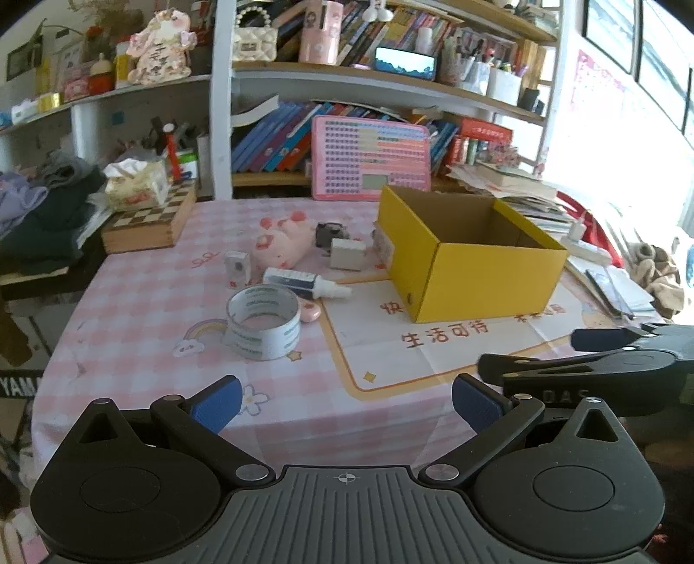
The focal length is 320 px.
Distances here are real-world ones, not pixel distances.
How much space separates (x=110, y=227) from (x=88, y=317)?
21.4 cm

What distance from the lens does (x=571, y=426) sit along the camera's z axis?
67 mm

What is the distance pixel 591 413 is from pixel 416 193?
0.514 meters

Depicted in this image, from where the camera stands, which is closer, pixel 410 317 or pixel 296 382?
pixel 296 382

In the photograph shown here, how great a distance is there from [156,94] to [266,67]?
454 mm

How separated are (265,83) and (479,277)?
845 millimetres

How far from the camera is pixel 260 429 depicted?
28.0cm

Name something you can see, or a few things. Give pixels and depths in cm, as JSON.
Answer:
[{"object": "yellow box", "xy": [473, 277], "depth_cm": 39.0}]

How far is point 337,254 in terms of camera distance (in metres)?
0.494

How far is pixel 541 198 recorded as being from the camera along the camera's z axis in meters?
0.732

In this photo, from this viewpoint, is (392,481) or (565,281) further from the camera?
(565,281)

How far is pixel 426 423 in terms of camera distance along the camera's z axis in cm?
34.1

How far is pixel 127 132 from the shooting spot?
74.9 cm

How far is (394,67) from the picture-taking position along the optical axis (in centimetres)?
65.4

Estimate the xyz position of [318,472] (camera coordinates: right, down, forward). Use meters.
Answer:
(-0.006, 0.036, 0.060)

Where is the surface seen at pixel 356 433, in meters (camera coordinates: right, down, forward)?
(0.009, 0.138, 0.314)

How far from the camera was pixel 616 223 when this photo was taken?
4.037ft

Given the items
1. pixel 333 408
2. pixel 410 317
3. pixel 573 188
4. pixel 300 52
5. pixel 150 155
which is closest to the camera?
pixel 333 408
